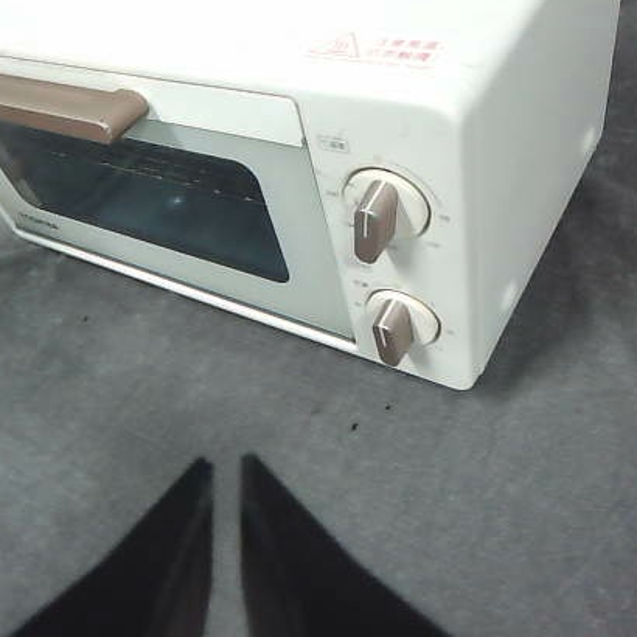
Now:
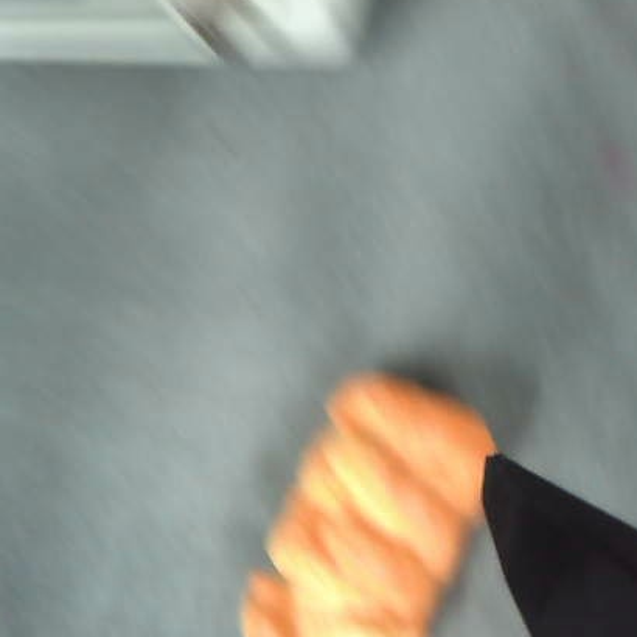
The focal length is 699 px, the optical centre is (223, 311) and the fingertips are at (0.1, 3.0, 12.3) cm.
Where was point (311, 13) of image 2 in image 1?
[459, 358]
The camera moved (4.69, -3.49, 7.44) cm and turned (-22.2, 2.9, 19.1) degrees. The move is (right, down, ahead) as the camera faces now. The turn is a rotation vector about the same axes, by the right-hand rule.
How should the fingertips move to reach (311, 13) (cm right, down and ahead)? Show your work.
Match in image 1: (459, 358)
Lens distortion: small
Corrected for the turn = (459, 358) rotated by (22.2, -2.9, -19.1) degrees = (392, 5)
Disparity in x = 392 - 311 = 81 px
Pixels from centre = 392 - 223 = 169 px
Depth = (focal length * move right - pixels from centre * move ahead) / disparity = (699 * 4.69 - 169 * 7.44) / 81 = (3278.31 - 1257.36) / 81 = 2020.95 / 81 = 24.9 cm
Right of the camera = (x - centre x) * depth / focal length = (311 - 223) * 24.9 / 699 = 3.1 cm
Down from the camera = (y - centre y) * depth / focal length = (13 - 311) * 24.9 / 699 = -10.6 cm
Offset = (right, down, depth) - fingertips = (3.1, -10.6, 24.9) - (0.1, 3.0, 12.3) = (3.0, -13.6, 12.6) cm
Between the fingers? no
